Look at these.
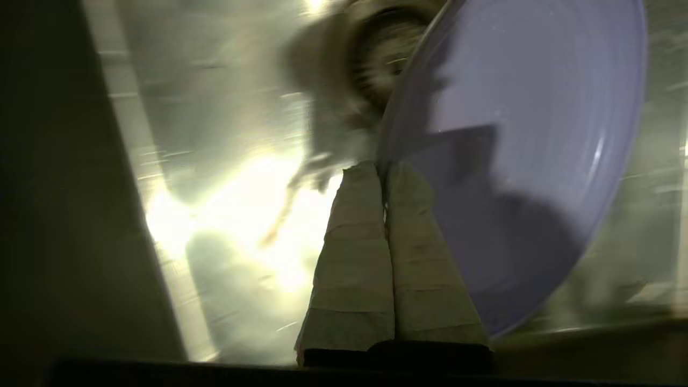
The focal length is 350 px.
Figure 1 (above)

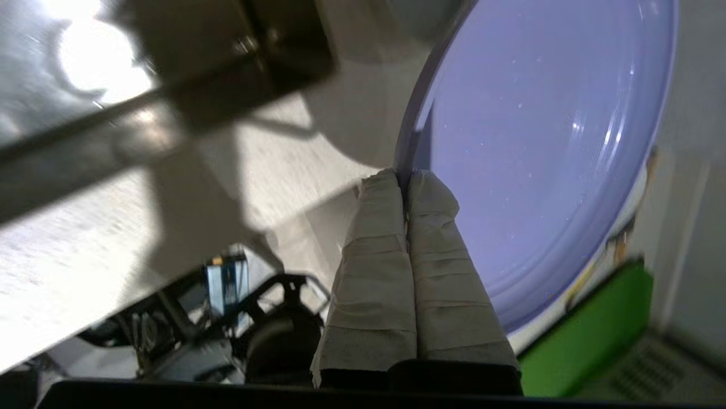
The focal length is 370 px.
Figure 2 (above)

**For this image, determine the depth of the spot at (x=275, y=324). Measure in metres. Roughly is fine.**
0.39

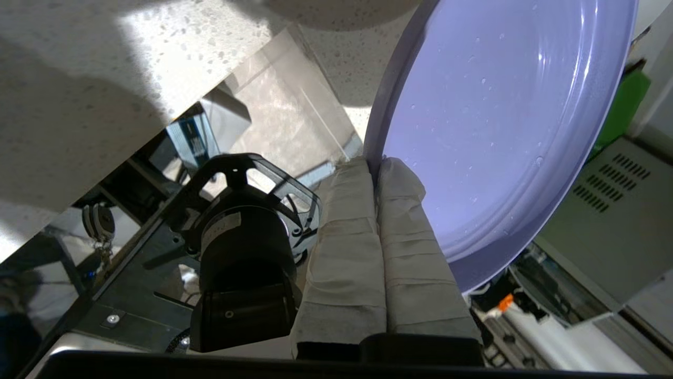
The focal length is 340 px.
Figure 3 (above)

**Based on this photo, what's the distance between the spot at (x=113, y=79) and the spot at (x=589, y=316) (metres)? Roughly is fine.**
0.83

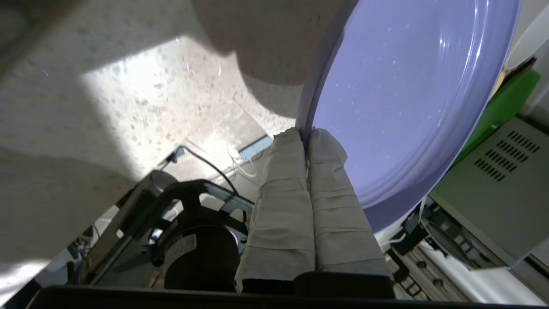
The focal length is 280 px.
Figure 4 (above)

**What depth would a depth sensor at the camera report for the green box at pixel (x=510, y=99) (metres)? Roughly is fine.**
0.52

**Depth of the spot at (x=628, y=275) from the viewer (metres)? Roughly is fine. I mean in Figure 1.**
0.35

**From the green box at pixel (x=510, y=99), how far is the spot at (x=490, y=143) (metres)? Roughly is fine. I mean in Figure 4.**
0.16

